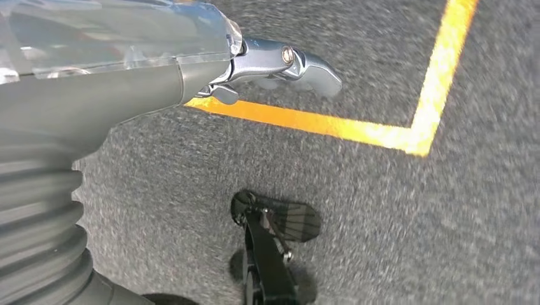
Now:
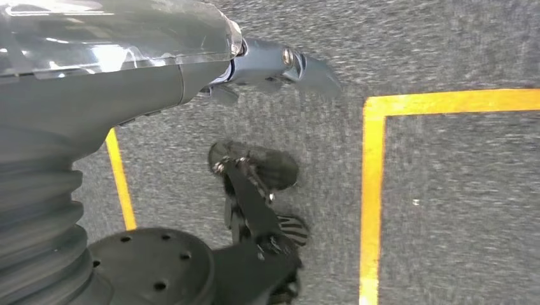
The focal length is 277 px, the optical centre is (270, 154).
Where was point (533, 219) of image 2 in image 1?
out of view
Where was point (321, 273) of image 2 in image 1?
out of view
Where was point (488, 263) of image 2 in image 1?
out of view
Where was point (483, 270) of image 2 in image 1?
out of view
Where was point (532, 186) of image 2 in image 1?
out of view
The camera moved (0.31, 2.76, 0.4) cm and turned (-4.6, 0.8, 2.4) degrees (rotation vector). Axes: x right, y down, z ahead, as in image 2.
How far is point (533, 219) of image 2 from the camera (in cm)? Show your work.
In image 1: out of view, so can't triangulate
Estimated depth ≈ 46.0 cm
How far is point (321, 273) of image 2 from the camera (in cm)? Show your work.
In image 1: out of view, so can't triangulate
Estimated depth ≈ 62.7 cm
